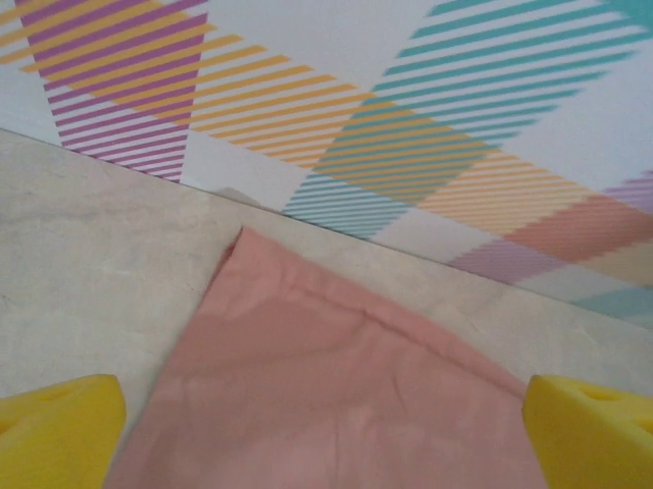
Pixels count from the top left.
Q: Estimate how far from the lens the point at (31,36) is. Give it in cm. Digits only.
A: 20.7
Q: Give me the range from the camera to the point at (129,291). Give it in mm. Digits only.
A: 288
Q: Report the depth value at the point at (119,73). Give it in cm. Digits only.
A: 22.4
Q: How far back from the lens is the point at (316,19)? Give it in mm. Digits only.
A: 177
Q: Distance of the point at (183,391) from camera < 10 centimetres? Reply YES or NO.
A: NO
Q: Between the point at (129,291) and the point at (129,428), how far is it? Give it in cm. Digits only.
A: 9.2
